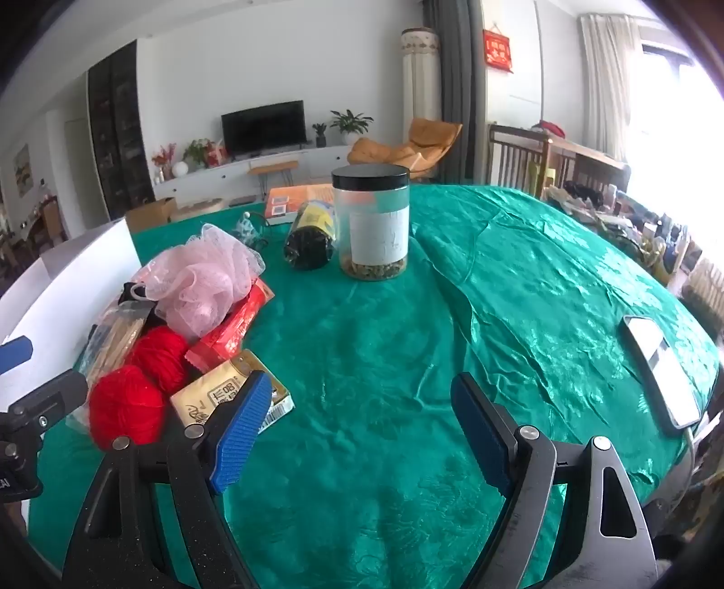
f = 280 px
pixel (398, 107) vs pixel (224, 509) closest = pixel (224, 509)
depth reading for pixel (294, 110) = 229 cm
estimated depth of pixel (264, 191) = 257 cm
